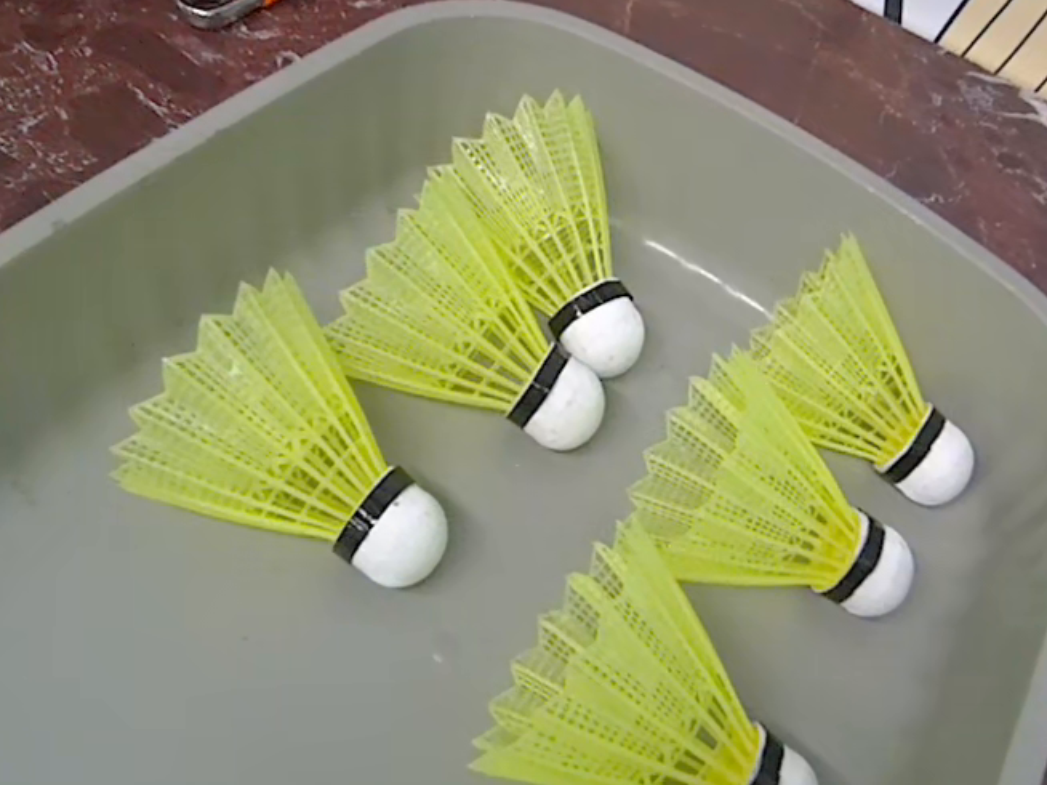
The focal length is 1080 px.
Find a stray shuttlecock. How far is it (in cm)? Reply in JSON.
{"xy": [833, 359], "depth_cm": 31.9}
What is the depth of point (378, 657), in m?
0.279
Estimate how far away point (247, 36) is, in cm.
42.5
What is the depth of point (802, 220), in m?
0.359
